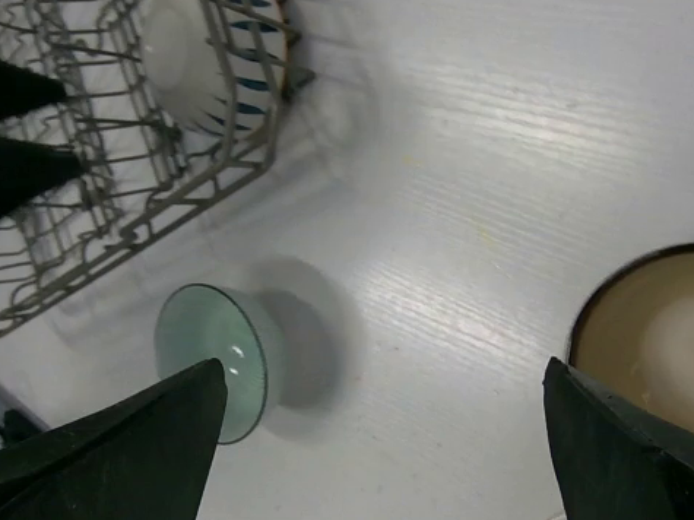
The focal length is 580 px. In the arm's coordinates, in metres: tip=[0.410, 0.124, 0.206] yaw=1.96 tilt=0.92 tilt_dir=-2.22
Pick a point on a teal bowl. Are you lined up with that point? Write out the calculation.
Teal bowl: pixel (206, 322)
Spot straight below the gripper: (591, 301)
Error right in the image ≈ -0.267 m
Error up in the image ≈ -0.030 m
Image right, in the arm's axes = (cos(yaw), sin(yaw)) = (cos(1.96), sin(1.96)) = (-0.379, 0.925)
Image up, in the arm's axes = (-sin(yaw), cos(yaw)) = (-0.925, -0.379)
Move = error right × image right + error up × image up = -0.267 × (-0.379, 0.925) + (-0.030) × (-0.925, -0.379) = (0.129, -0.236) m
Goal = tip + move = (0.410, 0.124) + (0.129, -0.236) = (0.539, -0.112) m
Length of the move = √(0.129² + (-0.236)²) = 0.269 m
Lined up (within 0.02 m)? 0.269 ≥ 0.02, so no
